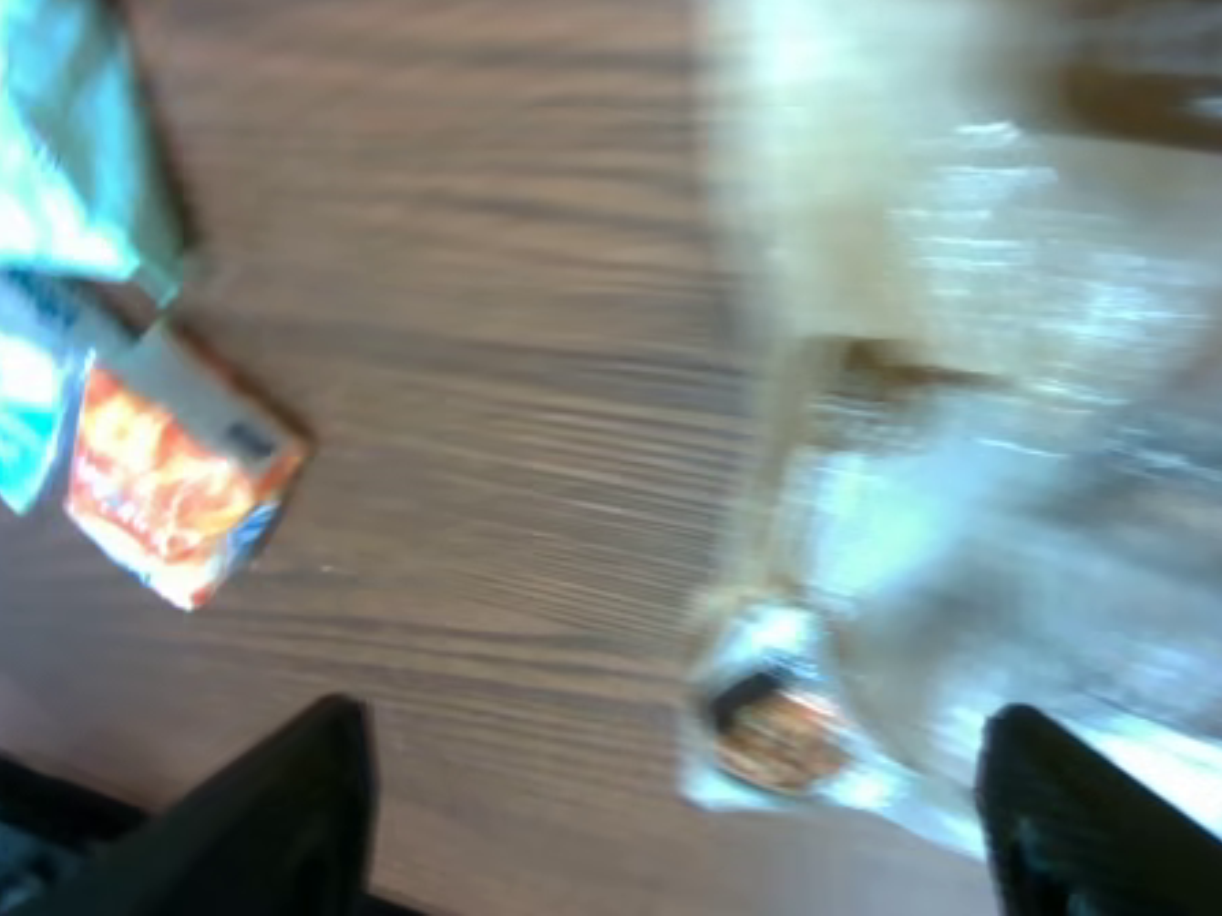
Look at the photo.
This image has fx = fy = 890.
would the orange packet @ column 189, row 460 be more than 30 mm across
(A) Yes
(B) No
(A)

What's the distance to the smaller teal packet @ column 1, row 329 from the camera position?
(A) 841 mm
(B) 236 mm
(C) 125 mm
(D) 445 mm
(B)

